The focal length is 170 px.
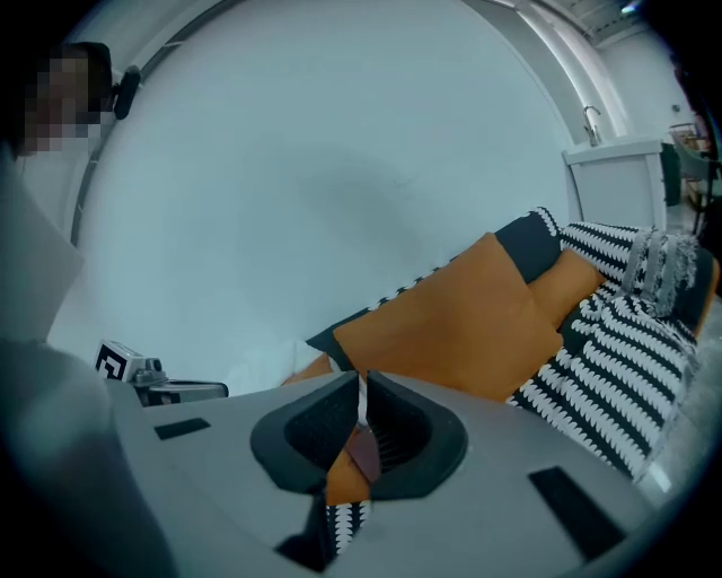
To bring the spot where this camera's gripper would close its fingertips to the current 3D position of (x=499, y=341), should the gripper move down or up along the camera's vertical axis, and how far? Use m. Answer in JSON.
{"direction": "down", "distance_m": 0.063}

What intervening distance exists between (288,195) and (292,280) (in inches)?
10.73

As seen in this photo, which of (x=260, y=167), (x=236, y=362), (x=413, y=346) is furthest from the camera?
(x=236, y=362)

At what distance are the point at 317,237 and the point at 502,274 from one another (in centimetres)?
52.3

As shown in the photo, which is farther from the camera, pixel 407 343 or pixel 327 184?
pixel 327 184

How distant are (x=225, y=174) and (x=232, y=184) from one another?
5.8cm

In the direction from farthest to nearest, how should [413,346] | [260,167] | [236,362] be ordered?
[236,362] → [260,167] → [413,346]

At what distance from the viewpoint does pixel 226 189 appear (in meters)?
0.442

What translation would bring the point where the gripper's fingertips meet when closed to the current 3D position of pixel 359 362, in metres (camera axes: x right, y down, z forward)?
(-0.002, 0.143, 0.320)

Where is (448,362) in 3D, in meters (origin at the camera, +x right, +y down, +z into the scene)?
(0.186, 0.162, 0.330)

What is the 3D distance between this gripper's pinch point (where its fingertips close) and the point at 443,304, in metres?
0.332

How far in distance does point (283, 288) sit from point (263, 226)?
217 mm

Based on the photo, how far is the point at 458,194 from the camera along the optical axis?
474 millimetres

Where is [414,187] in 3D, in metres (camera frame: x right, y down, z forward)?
(0.160, -0.311, 0.470)

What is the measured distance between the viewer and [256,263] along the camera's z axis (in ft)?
1.706

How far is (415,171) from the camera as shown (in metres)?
0.455

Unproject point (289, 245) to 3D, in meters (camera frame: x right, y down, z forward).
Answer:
(-0.234, -0.137, 0.511)

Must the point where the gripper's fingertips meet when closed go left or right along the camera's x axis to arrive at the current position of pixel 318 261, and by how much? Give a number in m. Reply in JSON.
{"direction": "left", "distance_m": 0.133}

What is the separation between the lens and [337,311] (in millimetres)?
575

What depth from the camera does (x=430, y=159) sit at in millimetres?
443

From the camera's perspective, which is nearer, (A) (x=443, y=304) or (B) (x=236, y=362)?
(A) (x=443, y=304)

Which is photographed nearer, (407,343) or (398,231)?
(407,343)

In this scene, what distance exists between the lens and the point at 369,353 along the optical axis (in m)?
0.413

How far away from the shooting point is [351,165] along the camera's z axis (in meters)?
0.449

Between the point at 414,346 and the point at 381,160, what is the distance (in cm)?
52.9

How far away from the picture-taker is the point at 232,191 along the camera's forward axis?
448mm

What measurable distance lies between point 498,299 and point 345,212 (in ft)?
1.547
